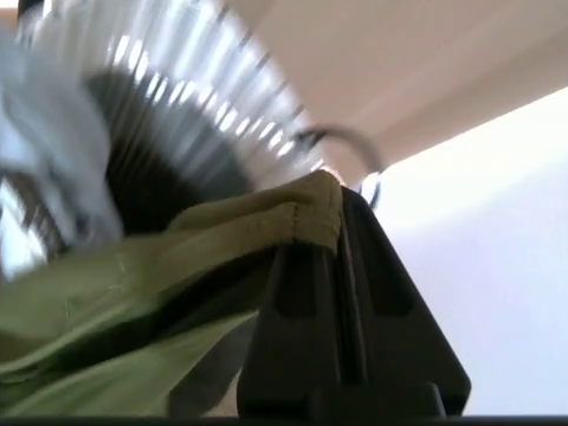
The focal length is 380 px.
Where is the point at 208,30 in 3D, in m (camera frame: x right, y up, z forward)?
(-0.083, 0.203, 0.434)

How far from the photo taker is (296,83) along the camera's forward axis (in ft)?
2.602

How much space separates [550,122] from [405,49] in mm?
288

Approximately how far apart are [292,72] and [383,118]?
0.226m

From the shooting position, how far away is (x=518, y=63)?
25.61 inches

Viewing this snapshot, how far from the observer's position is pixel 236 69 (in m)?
0.453

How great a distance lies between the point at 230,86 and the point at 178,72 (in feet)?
0.211

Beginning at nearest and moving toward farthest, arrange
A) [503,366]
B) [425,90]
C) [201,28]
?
[201,28], [503,366], [425,90]

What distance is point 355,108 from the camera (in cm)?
83.4

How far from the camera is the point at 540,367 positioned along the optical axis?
1.913 ft

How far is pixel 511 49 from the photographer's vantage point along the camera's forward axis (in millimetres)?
639

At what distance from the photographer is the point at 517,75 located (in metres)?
0.665

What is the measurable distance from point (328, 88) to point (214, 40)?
1.323 ft

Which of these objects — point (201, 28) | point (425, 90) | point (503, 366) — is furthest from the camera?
point (425, 90)

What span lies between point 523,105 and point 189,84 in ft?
2.001

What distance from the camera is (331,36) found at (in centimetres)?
68.9

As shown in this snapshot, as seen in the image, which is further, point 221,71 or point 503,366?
point 503,366

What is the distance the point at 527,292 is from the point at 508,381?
0.147m

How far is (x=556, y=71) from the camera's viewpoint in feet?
2.084

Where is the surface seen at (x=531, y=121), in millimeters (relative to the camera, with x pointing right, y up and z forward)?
(453, 167, 683)

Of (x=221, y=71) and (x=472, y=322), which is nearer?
(x=221, y=71)

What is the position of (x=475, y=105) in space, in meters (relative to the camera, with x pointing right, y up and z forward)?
(0.374, 0.209, 0.737)

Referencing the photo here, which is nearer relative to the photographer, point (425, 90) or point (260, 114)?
point (260, 114)
